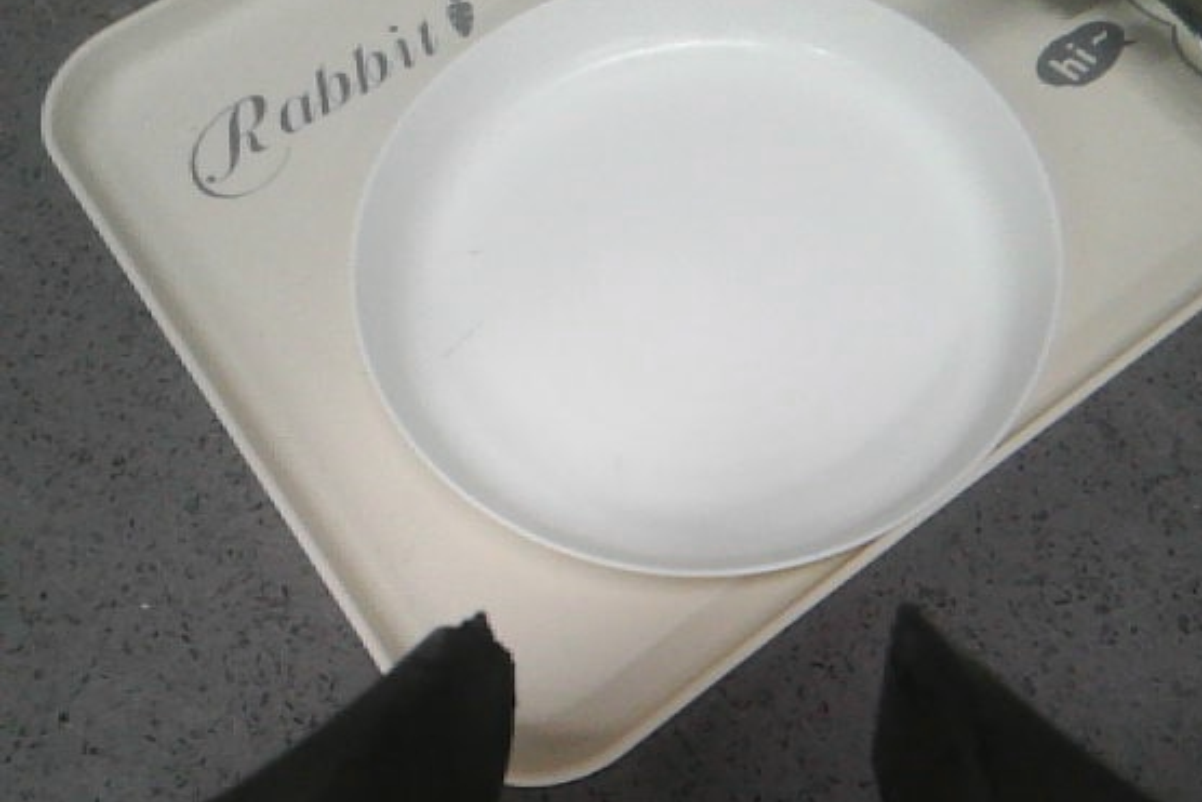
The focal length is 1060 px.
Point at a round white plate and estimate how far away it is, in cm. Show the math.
Location: (708, 256)
Opposite edges: (355, 283), (1058, 283)
Size in the image = 1058 − 355 = 703 px
Actual size ≈ 18.2 cm
Distance from the camera = focal length × actual size ÷ size in the image = 1060 × 18.2 ÷ 703 = 27.4 cm
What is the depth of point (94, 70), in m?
0.32
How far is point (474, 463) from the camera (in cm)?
27.1
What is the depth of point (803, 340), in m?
0.28
